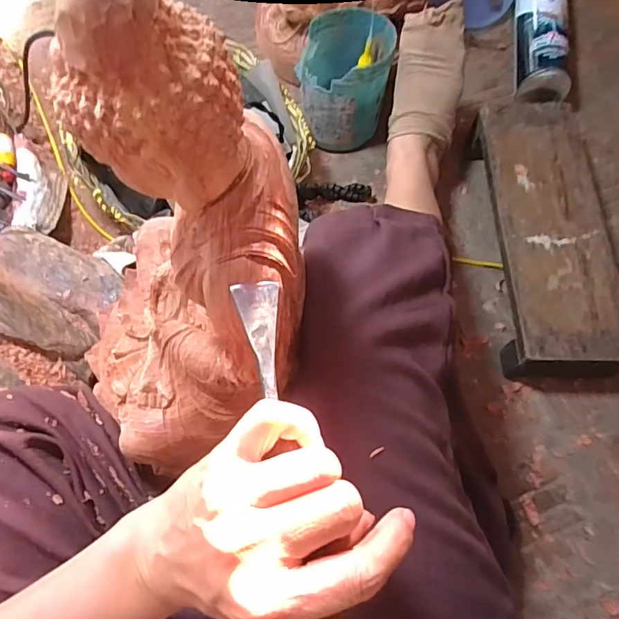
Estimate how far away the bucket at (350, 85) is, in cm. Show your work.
Opposite edges: (360, 7), (325, 151)
Actual size ~ 19.0 cm
Size in pixels = sqrt((360 - 325)**2 + (151 - 7)**2) = 148 px
Focal length ~ 470 px
Depth = focal length * actual size / size in pixels = 470 * 19.0 / 148 = 60.3 cm
